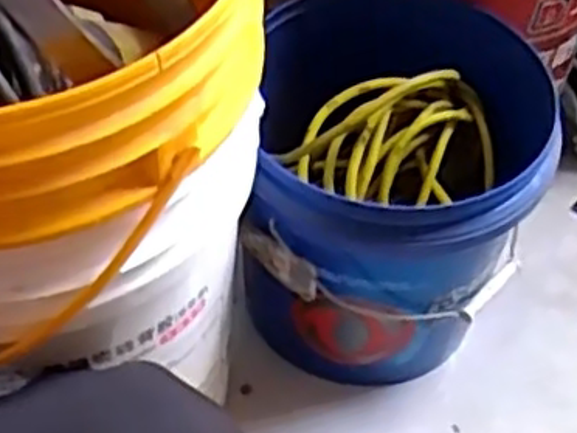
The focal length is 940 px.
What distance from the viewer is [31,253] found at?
491 millimetres

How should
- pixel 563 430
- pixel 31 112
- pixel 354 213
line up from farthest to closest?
pixel 563 430
pixel 354 213
pixel 31 112

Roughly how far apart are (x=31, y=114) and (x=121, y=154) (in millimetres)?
56

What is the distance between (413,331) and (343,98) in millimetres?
203

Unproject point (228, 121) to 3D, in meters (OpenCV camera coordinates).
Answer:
(-0.033, -0.052, 0.517)

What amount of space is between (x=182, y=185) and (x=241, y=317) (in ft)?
1.314

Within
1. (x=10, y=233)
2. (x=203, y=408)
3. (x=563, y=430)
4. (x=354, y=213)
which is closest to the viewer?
(x=10, y=233)

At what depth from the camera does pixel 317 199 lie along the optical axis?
2.221 feet

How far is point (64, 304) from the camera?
0.518 m

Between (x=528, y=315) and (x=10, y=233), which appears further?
(x=528, y=315)

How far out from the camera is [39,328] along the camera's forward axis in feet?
1.726

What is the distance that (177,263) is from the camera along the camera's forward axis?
55.3 centimetres

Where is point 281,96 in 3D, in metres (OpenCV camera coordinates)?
(-0.006, -0.112, 0.882)

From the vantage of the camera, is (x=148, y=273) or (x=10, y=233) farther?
(x=148, y=273)

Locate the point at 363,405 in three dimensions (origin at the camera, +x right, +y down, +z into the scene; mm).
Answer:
(70, 175, 866)

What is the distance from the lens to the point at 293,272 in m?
0.763

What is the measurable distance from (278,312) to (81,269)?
0.347 m

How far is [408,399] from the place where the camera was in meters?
0.868

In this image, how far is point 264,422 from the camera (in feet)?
2.792

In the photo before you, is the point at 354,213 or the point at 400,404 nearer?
the point at 354,213

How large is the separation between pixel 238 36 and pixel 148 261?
0.448 ft

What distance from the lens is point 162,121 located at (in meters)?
0.469

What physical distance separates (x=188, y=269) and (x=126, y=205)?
0.095m
